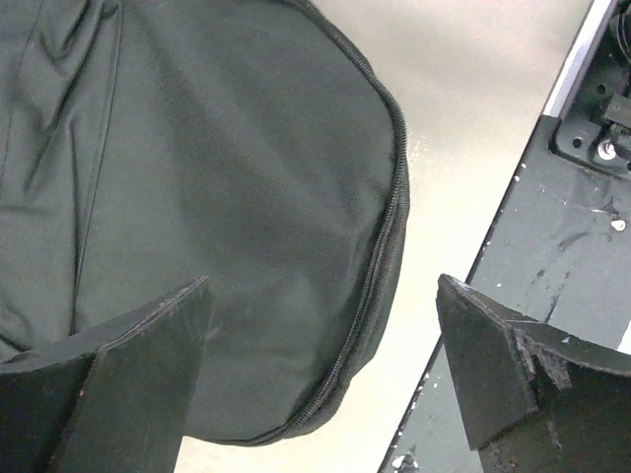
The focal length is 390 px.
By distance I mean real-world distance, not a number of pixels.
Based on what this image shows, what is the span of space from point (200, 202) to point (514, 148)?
8.61 inches

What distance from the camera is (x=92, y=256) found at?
0.784 ft

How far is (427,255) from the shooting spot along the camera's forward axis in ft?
0.902

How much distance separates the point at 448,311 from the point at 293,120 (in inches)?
6.16

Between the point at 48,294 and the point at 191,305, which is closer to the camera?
the point at 191,305

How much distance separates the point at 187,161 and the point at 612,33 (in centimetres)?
29.3

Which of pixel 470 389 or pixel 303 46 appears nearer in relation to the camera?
pixel 470 389

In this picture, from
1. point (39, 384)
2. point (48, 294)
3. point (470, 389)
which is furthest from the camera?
point (48, 294)

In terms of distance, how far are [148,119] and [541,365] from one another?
9.55 inches

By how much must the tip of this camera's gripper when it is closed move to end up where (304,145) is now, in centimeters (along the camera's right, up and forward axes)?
(-1.1, 7.6, 9.0)

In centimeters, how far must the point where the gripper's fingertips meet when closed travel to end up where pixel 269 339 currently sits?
10.5

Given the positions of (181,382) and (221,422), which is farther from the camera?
(221,422)

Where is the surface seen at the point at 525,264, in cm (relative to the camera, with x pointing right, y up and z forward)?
(14.5, -1.9, 27.1)

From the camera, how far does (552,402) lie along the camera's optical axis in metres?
0.073

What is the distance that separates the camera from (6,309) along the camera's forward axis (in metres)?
0.225

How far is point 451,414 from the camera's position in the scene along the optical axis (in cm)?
27.5

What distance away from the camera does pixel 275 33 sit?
243 millimetres

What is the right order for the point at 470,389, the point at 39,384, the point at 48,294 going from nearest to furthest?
the point at 39,384
the point at 470,389
the point at 48,294

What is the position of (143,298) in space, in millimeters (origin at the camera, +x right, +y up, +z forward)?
(-111, -38, 240)

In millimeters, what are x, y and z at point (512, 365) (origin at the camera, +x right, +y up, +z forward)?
(44, -30, 88)

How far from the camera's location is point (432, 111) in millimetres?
272

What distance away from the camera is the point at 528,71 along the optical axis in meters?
0.270

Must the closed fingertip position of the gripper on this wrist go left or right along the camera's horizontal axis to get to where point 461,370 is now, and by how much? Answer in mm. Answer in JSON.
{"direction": "right", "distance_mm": 44}

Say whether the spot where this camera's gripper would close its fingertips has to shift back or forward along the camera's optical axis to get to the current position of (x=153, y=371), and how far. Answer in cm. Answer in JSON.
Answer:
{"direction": "back", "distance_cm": 5.0}

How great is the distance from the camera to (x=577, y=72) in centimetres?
26.8

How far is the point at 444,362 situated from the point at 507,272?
7.8cm

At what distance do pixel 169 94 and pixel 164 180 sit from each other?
0.177ft
